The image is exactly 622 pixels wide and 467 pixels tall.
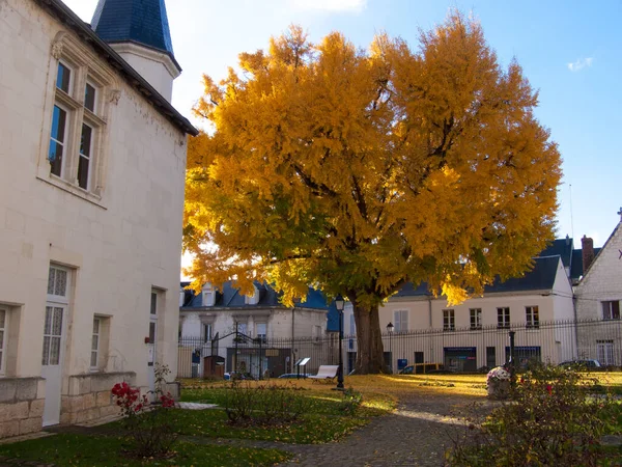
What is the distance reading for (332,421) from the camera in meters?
11.8

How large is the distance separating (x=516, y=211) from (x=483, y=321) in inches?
800

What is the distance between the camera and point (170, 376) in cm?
1442

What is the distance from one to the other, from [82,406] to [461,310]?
33279mm

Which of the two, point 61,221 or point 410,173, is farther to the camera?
point 410,173

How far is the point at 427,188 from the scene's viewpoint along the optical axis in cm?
2019

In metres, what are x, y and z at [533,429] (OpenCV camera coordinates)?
(2.09, 1.84, 6.01)

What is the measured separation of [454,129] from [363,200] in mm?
4066

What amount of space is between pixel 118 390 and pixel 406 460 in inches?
158

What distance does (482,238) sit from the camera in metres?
23.2

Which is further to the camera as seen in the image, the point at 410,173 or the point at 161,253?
the point at 410,173

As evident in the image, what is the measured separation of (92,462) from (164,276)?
22.4 ft

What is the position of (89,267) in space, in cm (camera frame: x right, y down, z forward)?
(-387, 59, 1116)

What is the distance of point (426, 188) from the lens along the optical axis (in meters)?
20.2

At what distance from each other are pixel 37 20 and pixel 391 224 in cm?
1440

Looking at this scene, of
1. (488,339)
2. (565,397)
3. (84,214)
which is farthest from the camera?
(488,339)

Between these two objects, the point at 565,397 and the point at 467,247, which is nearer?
the point at 565,397

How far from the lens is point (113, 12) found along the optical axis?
18938 mm

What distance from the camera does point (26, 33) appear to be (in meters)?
9.46

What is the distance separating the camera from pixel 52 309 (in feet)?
34.1

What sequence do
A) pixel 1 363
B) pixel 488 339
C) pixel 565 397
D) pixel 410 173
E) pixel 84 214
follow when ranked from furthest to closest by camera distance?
1. pixel 488 339
2. pixel 410 173
3. pixel 84 214
4. pixel 1 363
5. pixel 565 397

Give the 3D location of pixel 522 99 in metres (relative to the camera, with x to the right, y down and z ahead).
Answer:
(7.38, -4.67, 22.22)
